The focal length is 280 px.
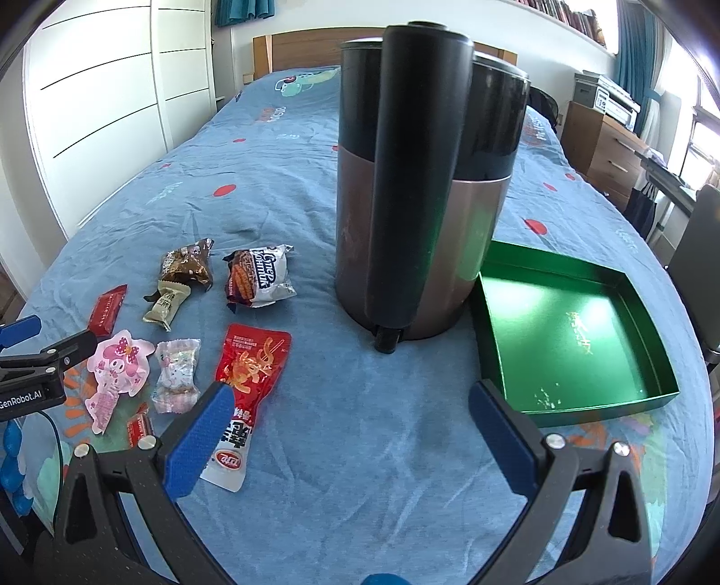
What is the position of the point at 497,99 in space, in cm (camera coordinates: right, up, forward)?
(7.8, 10.8, 10.3)

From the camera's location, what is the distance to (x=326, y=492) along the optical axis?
0.157 meters

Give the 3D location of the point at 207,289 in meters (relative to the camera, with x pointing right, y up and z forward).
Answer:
(-0.160, 0.013, 0.279)

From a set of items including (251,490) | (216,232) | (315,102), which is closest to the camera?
(251,490)

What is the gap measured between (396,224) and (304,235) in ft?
0.828

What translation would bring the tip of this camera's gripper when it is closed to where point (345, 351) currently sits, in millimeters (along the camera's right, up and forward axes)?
(-6, -6, 106)

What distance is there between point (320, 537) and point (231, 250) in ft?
1.058

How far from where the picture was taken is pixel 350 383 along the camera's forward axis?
21.4 cm

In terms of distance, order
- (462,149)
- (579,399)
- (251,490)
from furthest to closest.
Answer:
(579,399), (251,490), (462,149)

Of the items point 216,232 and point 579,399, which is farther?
point 216,232

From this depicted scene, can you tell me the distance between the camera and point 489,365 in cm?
20.6

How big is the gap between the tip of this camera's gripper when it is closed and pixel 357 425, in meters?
0.083

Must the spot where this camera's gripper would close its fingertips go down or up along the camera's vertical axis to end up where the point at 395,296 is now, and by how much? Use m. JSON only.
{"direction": "up", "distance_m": 0.039}

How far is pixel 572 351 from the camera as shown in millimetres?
228

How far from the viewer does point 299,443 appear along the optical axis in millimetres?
182

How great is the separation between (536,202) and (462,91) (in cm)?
55.1

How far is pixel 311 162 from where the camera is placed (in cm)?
51.1

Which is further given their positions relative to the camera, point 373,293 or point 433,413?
point 433,413

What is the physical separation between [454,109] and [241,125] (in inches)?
44.80

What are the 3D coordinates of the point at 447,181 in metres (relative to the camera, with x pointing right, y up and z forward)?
(0.036, 0.045, 0.093)

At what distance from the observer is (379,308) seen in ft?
0.474

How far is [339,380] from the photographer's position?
216 mm

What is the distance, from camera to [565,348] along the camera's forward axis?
232 millimetres

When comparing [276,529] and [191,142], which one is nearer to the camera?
[276,529]

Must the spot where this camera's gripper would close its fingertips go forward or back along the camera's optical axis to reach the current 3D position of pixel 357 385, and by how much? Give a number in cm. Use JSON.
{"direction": "forward", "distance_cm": 8.3}

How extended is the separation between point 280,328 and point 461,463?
0.632ft

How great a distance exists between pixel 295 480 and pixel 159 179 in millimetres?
762
